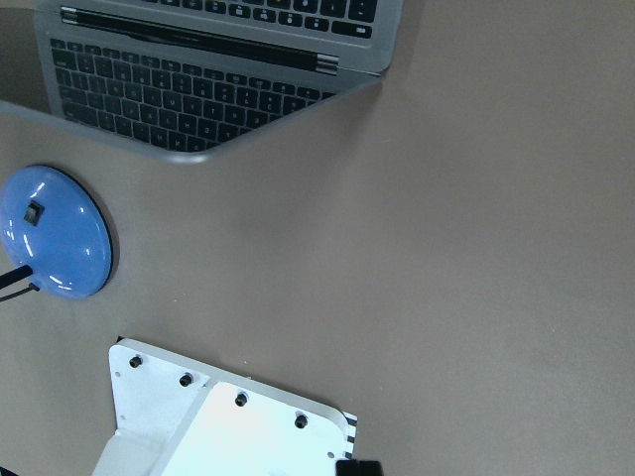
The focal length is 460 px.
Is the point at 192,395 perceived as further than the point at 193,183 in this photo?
Yes

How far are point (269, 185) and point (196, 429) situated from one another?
0.740 feet

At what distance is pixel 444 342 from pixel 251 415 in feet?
0.65

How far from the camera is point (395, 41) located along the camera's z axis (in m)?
0.29

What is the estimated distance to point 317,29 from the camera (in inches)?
11.69

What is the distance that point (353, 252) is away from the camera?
352mm

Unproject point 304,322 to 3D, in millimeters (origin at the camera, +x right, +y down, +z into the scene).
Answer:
(-13, 74, 392)

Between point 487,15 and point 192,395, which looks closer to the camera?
point 487,15

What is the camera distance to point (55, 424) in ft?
1.95

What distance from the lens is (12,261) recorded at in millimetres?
477

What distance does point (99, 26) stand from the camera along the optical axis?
1.169 feet

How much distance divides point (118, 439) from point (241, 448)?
0.16 metres

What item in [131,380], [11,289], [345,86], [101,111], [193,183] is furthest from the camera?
[11,289]

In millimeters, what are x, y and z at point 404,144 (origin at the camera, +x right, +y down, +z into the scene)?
(58, -63, 311)

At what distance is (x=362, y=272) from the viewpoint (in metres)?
0.35

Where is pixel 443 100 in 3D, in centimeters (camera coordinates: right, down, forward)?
(7.9, -8.7, 29.2)

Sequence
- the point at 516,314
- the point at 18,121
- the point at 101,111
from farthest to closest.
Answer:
1. the point at 18,121
2. the point at 516,314
3. the point at 101,111

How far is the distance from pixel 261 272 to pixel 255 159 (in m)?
0.10

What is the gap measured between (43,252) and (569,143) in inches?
18.41

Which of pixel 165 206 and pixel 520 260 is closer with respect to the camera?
pixel 520 260

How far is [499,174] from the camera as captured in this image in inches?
11.62

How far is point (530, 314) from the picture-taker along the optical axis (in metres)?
0.32

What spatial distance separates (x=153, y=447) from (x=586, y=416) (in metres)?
0.42
